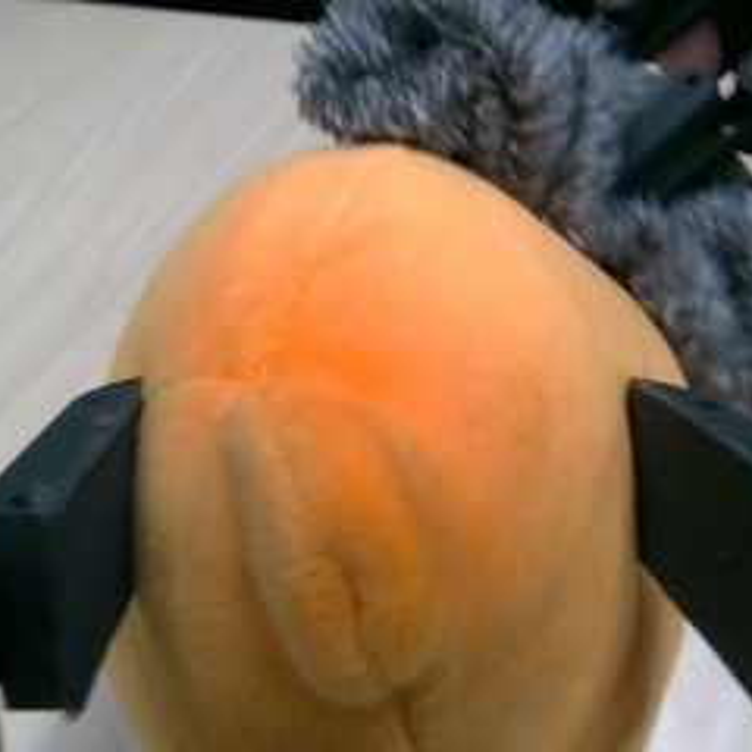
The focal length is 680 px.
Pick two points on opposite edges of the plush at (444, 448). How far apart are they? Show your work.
Real span: about 6.3 cm
Edges: (142, 448), (628, 448)
Span in the image = 628 - 142 = 486 px
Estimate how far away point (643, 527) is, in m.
0.090
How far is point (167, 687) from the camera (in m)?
0.081
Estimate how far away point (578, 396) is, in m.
0.086
